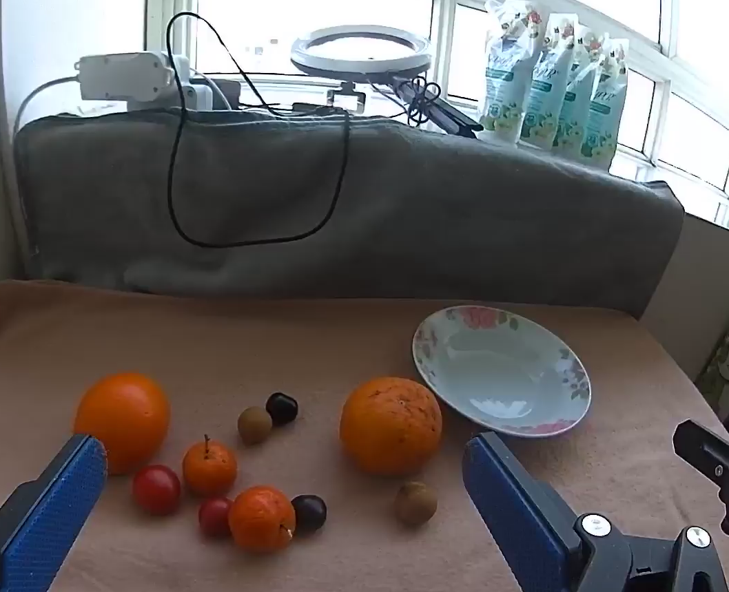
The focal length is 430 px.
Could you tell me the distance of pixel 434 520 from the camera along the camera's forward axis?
25.8 centimetres

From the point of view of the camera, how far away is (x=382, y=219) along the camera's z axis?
39.7 centimetres

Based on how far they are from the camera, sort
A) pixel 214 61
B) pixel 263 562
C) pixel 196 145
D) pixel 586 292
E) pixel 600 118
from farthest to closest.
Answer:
pixel 214 61, pixel 600 118, pixel 586 292, pixel 196 145, pixel 263 562

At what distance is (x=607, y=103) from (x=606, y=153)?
0.275ft

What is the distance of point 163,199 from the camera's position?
363 millimetres

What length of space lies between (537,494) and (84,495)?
0.345ft

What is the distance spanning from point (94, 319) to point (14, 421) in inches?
5.80

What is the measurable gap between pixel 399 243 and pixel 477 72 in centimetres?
95.7

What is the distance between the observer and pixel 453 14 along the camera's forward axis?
971mm

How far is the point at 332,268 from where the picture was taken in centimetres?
41.4

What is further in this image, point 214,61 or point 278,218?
point 214,61

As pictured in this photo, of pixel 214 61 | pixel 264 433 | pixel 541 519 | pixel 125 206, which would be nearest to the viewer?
pixel 541 519

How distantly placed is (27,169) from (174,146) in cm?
17.5

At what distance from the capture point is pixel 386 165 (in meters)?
0.39

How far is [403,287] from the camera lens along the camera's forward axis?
456 millimetres

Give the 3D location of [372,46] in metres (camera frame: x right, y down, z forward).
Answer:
(0.035, -0.478, 0.715)

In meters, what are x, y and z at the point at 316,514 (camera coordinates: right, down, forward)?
(-0.025, 0.135, 0.237)

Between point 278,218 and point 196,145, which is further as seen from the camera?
point 278,218

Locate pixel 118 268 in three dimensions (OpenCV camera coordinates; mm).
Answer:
(-261, -32, 398)

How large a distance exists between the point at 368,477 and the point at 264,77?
1048 millimetres

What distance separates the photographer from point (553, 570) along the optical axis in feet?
0.20

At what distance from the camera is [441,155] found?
1.280 ft
